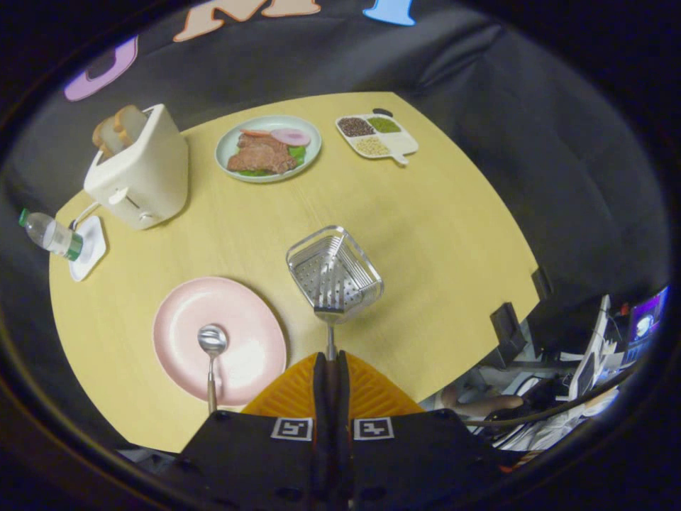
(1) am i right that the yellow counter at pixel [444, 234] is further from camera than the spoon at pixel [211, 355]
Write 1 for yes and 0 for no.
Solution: 1
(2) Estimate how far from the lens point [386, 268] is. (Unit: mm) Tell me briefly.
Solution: 353 mm from the camera.
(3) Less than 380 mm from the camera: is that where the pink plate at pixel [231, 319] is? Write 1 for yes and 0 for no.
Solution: 1
